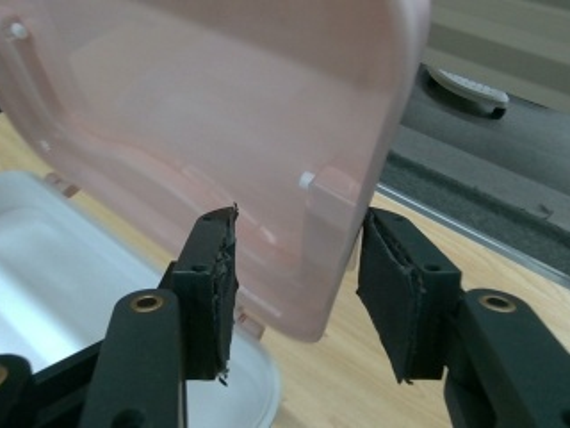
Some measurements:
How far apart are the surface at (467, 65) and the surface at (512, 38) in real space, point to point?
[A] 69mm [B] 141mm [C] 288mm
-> B
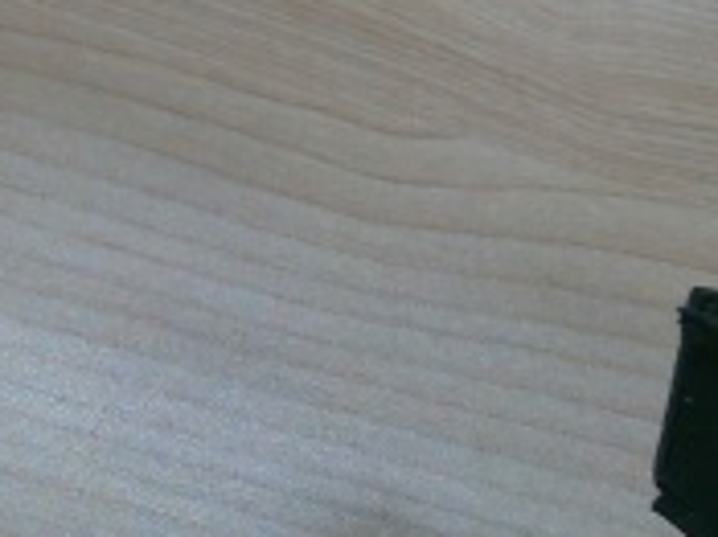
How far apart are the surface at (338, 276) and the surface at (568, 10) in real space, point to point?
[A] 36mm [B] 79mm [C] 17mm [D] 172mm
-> B
